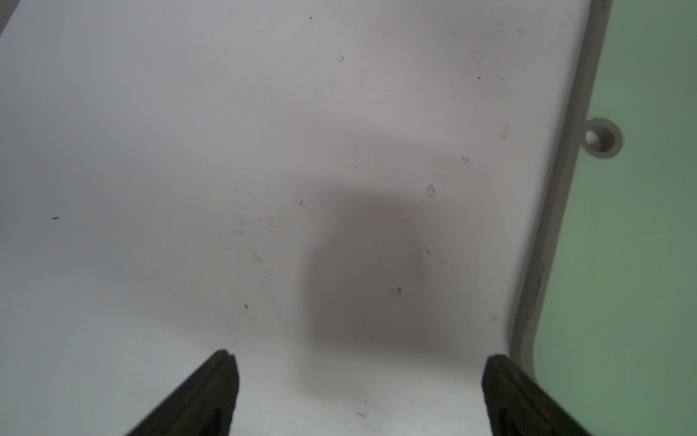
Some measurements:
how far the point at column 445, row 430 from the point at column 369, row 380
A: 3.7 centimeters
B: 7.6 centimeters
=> A
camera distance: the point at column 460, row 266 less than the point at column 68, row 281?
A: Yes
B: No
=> A
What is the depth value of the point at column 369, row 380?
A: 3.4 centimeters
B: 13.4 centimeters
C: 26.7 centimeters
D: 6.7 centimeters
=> B
